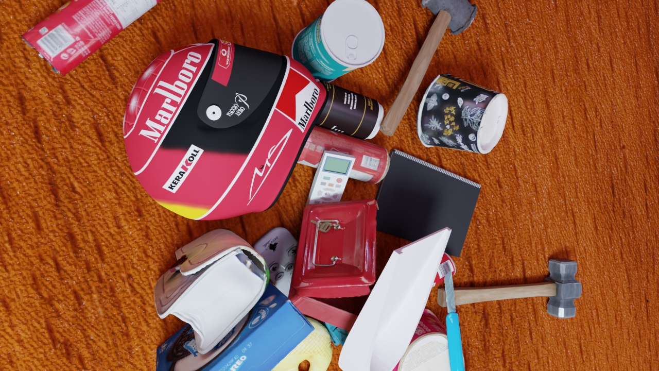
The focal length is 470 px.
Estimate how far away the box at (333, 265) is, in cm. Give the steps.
Opposite edges: (370, 199), (348, 331)
Real size ≈ 21.3 cm
Size in the image = √((370 - 348)² + (331 - 199)²) = 134 px
Distance from the camera = focal length × real size / size in the image = 470 × 21.3 / 134 = 74.7 cm
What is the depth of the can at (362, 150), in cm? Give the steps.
Opposite edges: (305, 144), (388, 168)
Real size ≈ 14.6 cm
Size in the image = √((388 - 305)² + (168 - 144)²) = 86 px
Distance from the camera = focal length × real size / size in the image = 470 × 14.6 / 86 = 79.8 cm
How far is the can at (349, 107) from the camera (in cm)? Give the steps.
Opposite edges: (321, 81), (373, 137)
Real size ≈ 12.7 cm
Size in the image = √((373 - 321)² + (137 - 81)²) = 76 px
Distance from the camera = focal length × real size / size in the image = 470 × 12.7 / 76 = 78.5 cm
